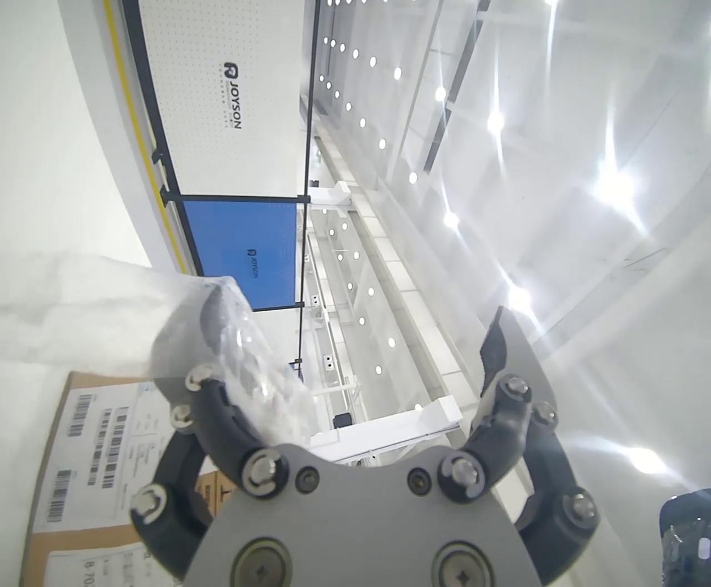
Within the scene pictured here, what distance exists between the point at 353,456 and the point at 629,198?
747.7 cm

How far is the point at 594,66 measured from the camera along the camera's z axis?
3933mm

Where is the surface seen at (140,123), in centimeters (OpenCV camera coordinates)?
(-147.9, -112.8, 165.0)

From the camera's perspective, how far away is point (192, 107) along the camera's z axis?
1715 mm

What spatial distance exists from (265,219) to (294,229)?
0.282 meters

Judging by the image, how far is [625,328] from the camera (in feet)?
12.712

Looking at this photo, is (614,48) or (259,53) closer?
(259,53)

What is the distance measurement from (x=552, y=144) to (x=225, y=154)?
5.743 meters

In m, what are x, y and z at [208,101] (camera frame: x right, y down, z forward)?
(-1.054, -1.298, 1.715)

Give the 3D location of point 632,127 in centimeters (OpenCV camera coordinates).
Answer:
(415.4, -256.7, 365.9)

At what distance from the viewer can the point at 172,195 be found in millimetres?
2080

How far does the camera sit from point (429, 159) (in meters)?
8.111

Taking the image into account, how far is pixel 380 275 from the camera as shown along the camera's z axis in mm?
9566

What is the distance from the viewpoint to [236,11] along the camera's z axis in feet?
4.693

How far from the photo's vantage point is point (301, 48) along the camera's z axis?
5.406 feet

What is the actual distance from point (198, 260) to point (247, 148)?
47.84 inches

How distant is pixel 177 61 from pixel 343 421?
7.481 metres

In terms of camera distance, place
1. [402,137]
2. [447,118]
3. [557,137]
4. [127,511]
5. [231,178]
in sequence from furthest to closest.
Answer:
[402,137] → [447,118] → [557,137] → [231,178] → [127,511]

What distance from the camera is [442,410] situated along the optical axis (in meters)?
6.981

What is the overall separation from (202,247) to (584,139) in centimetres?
609.6

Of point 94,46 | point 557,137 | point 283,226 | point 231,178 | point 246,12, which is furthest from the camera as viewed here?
point 557,137

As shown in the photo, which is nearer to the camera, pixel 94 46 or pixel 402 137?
pixel 94 46

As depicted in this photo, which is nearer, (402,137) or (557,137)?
(557,137)
